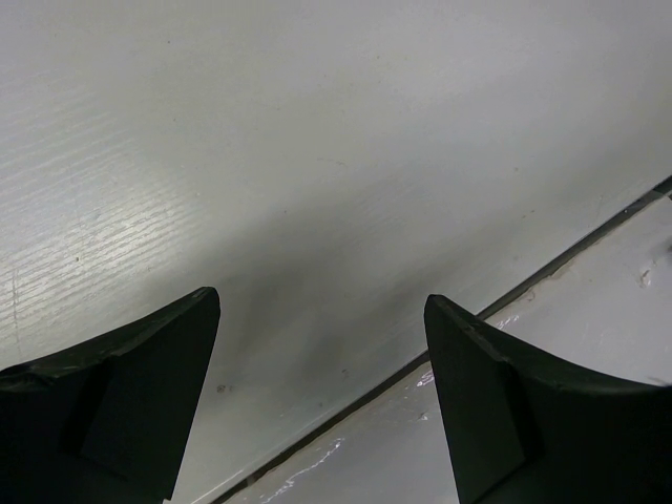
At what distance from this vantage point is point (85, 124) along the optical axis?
0.175 meters

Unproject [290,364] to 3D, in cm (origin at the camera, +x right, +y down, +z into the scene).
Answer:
(-2.2, 5.3, 20.2)

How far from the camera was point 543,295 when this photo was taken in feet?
0.801

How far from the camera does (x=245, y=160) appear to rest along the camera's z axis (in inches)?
7.68

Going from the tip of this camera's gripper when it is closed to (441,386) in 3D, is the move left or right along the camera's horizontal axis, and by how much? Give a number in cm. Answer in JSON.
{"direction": "right", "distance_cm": 3.8}

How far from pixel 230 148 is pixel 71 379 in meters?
0.143

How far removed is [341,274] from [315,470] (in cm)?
9.8

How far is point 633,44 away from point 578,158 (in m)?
0.090

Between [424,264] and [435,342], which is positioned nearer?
[435,342]

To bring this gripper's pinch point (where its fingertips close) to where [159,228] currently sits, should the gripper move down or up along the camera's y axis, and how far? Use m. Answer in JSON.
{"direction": "up", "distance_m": 0.029}

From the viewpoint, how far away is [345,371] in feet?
0.692

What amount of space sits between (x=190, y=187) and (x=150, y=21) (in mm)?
75

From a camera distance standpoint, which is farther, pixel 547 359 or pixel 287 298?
pixel 287 298

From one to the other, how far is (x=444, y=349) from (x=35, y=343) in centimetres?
16.5

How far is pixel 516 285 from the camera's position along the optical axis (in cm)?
24.1

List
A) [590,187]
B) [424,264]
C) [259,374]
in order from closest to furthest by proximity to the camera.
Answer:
[259,374] < [424,264] < [590,187]

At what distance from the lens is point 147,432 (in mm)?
97

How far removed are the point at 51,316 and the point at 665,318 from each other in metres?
0.353

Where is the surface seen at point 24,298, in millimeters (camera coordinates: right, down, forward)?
(-129, 18, 169)

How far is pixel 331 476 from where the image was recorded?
0.673 feet

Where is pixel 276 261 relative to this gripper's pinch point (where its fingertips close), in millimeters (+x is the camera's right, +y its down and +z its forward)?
(-23, -14, 51)

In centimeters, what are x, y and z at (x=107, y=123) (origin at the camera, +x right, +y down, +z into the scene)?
(-9.9, -5.8, 17.7)

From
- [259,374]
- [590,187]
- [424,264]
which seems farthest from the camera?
[590,187]

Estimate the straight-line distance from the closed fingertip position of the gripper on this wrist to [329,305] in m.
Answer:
0.059

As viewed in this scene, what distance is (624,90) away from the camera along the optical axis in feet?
0.870

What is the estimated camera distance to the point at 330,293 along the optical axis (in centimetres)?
20.8
